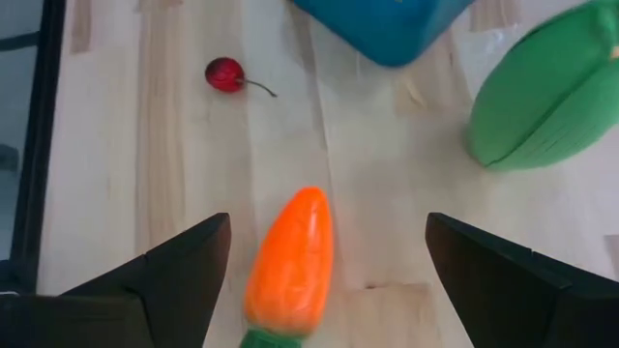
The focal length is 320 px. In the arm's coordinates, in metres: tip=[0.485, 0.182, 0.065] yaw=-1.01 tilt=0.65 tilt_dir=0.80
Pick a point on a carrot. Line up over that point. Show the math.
Carrot: pixel (295, 255)
Spot straight below the gripper: (348, 238)
Offset right in the image ≈ -0.022 m
Offset up in the image ≈ -0.010 m
Image right, in the arm's axes = (cos(yaw), sin(yaw)) = (cos(-1.01), sin(-1.01)) = (0.532, -0.847)
Image up, in the arm's axes = (-sin(yaw), cos(yaw)) = (0.847, 0.532)
Move = offset right × image right + offset up × image up = -0.022 × (0.532, -0.847) + (-0.010) × (0.847, 0.532) = (-0.020, 0.013) m
Target = tip + move = (0.485, 0.182) + (-0.020, 0.013) = (0.465, 0.195) m
Length of the move = √((-0.020)² + 0.013²) = 0.024 m
Lined up already (within 0.02 m)? 0.024 ≥ 0.02, so no
